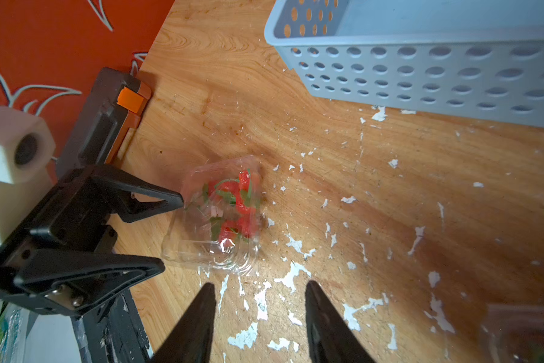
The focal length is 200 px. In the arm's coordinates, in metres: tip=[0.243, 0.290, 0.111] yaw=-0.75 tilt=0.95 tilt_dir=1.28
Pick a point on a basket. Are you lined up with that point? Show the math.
Basket: pixel (455, 57)
Spot straight below the gripper: (322, 278)
Gap right in the image ≈ 0.103 m
Gap up in the image ≈ 0.114 m
Image right, in the arm's axes = (cos(yaw), sin(yaw)) = (cos(-0.75), sin(-0.75)) = (0.732, -0.682)
Image up, in the arm's axes = (-sin(yaw), cos(yaw)) = (0.682, 0.732)
Move = gap right · image right + gap up · image up = 0.103 · (0.732, -0.682) + 0.114 · (0.682, 0.732) = (0.153, 0.013) m
Goal = tip + move = (0.243, 0.290) + (0.153, 0.013) = (0.396, 0.303) m
Length of the move = √(0.153² + 0.013²) = 0.154 m
Lined up (within 0.02 m)? 0.154 ≥ 0.02, so no
